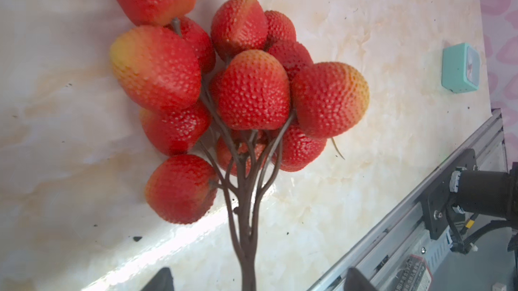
1. Someone behind the camera has a finger on the yellow-orange fruit at (331, 92). Should I tell them to slide it right or left to reach the strawberry at (181, 188)? Answer in JSON.
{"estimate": "left"}
2. If we keep only the pixel columns to the left of the strawberry at (181, 188)'s center, is the yellow-orange fruit at (331, 92)'s center kept? Answer in JSON.
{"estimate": "no"}
